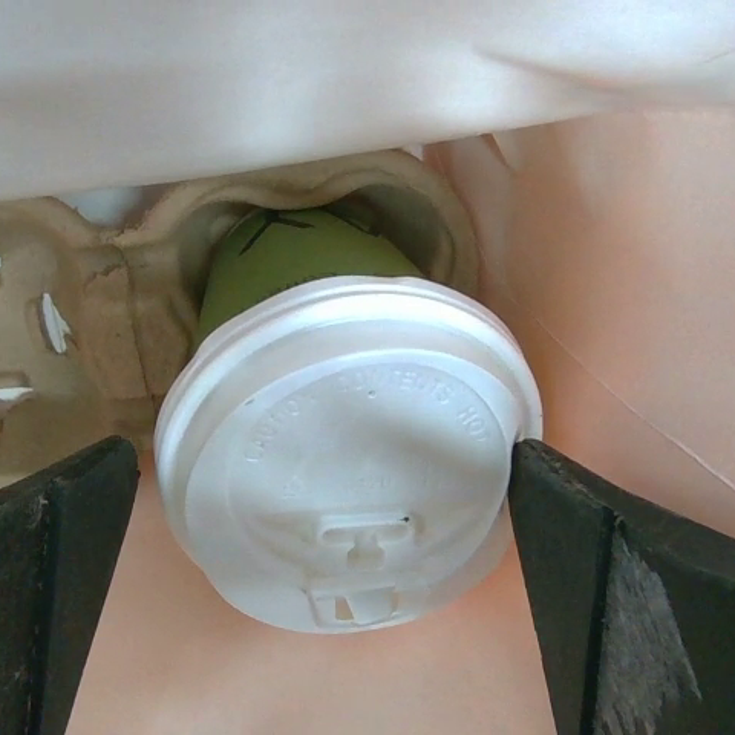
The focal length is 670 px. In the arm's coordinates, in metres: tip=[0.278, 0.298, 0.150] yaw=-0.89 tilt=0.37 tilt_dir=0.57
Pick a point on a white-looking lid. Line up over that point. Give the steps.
White-looking lid: pixel (352, 406)
Where the gripper would land: (317, 452)
Offset right in the image ≈ 0.007 m
Offset up in the image ≈ 0.019 m
Image right, in the arm's axes = (cos(yaw), sin(yaw)) = (cos(-0.89), sin(-0.89)) = (0.629, -0.777)
Image up, in the arm's axes = (-sin(yaw), cos(yaw)) = (0.777, 0.629)
Move = offset right * image right + offset up * image up = 0.007 * (0.629, -0.777) + 0.019 * (0.777, 0.629) = (0.019, 0.007) m
Target = tip + move = (0.278, 0.298) + (0.019, 0.007) = (0.297, 0.305) m
Distance to move = sqrt(0.019^2 + 0.007^2) = 0.02025 m
Lined up before the move (within 0.02 m)? 0.02025 >= 0.02, so no
